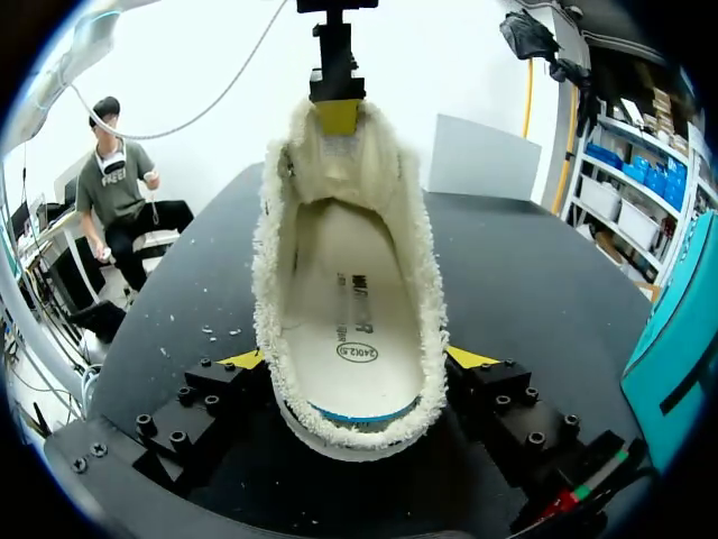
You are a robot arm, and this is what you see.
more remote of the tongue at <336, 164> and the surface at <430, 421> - the tongue at <336, 164>
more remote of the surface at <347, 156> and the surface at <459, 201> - the surface at <459, 201>
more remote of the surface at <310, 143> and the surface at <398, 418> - the surface at <310, 143>
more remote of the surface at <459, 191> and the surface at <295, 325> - the surface at <459, 191>
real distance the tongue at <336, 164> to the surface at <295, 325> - 3.8 in
